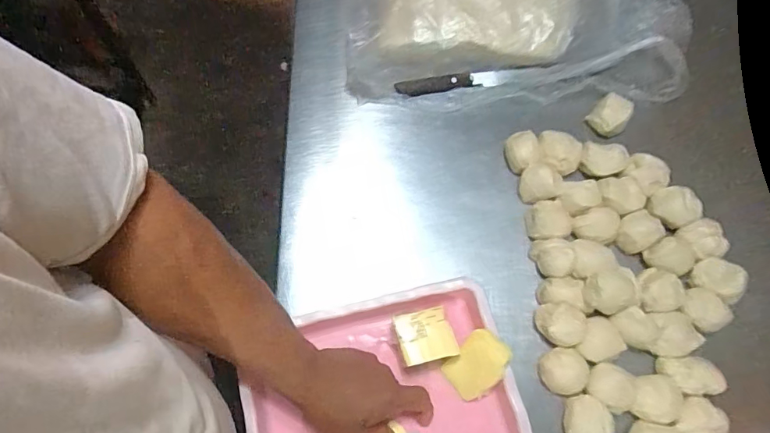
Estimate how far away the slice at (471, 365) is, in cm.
49.8
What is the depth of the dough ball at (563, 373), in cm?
50.6
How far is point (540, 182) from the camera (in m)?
0.54
